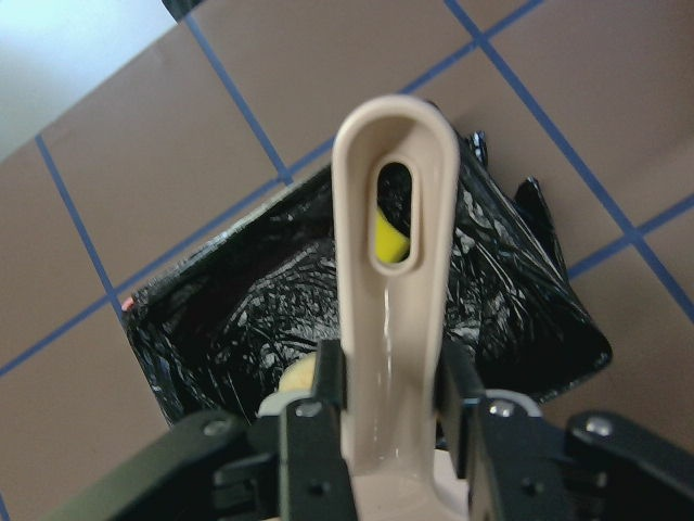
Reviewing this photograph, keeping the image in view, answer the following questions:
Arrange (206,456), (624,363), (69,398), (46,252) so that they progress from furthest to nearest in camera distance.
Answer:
1. (46,252)
2. (69,398)
3. (624,363)
4. (206,456)

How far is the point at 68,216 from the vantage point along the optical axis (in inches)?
22.93

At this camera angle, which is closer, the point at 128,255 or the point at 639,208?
the point at 639,208

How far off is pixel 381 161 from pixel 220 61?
49.8 centimetres

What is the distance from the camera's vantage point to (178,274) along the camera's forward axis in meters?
0.42

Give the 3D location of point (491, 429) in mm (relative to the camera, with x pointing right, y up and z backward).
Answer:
(28, -34, -99)

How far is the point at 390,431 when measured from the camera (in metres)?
0.16

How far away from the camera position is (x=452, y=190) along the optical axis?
125 millimetres

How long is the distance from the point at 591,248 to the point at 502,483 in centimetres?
40.3

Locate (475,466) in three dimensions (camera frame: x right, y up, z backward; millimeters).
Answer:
(25, -42, -102)

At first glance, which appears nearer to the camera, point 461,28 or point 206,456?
point 206,456

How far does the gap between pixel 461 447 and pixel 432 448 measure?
3.8 centimetres

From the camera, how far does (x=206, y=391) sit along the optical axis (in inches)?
19.13

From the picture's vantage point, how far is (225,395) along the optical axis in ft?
1.60

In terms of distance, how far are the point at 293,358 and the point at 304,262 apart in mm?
94

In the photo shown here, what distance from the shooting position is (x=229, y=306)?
487 mm

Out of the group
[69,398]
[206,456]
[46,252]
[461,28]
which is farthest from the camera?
[46,252]

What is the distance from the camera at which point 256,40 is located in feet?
1.84

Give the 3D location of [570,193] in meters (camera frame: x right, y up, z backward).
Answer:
(0.197, 0.058, -0.450)

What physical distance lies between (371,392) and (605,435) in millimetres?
75

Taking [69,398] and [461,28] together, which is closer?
[461,28]

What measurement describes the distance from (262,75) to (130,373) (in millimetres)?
351

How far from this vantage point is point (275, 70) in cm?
54.7
